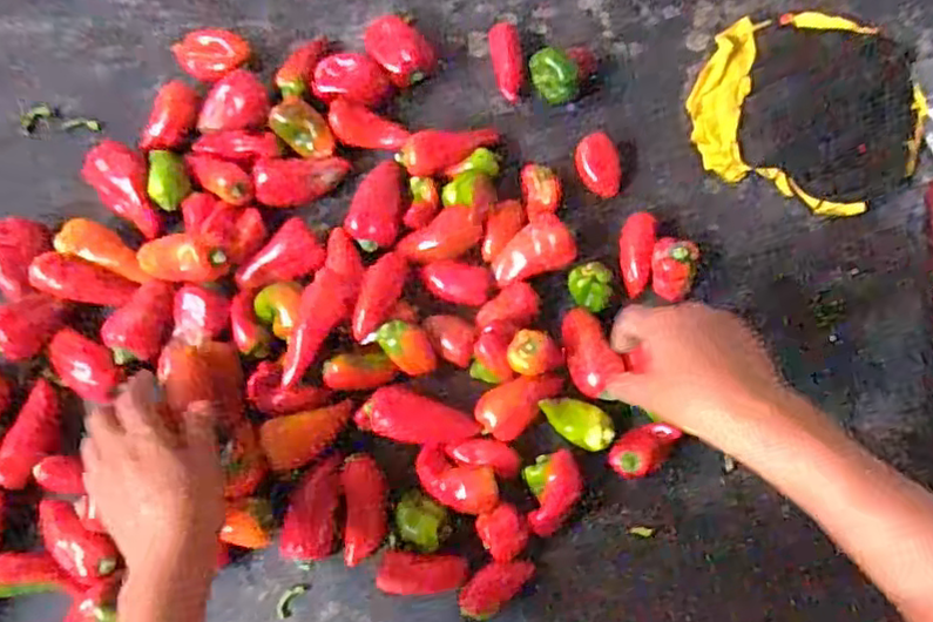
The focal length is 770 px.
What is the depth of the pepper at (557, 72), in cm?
65.8
